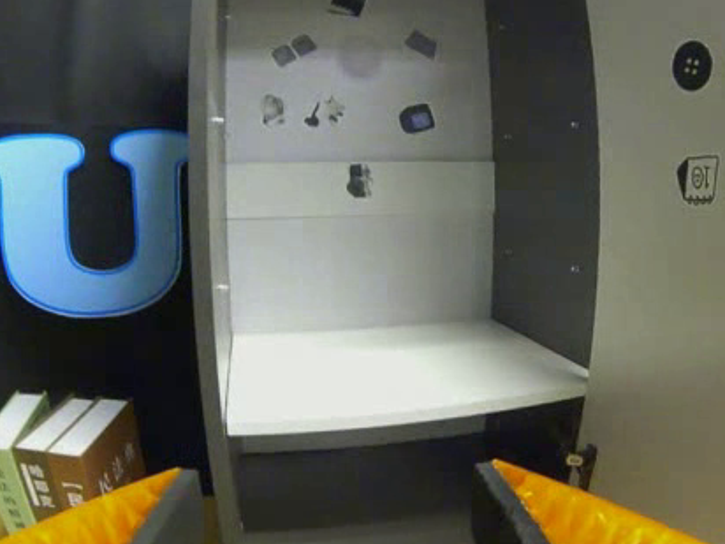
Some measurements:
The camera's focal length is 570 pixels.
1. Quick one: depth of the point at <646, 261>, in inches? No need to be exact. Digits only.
18
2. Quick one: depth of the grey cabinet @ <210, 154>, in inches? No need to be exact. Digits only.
16
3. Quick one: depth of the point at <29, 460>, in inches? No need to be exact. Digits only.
18
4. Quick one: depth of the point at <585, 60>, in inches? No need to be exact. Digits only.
21
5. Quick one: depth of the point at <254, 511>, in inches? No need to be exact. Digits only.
23
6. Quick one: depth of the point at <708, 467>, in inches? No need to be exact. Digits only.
14
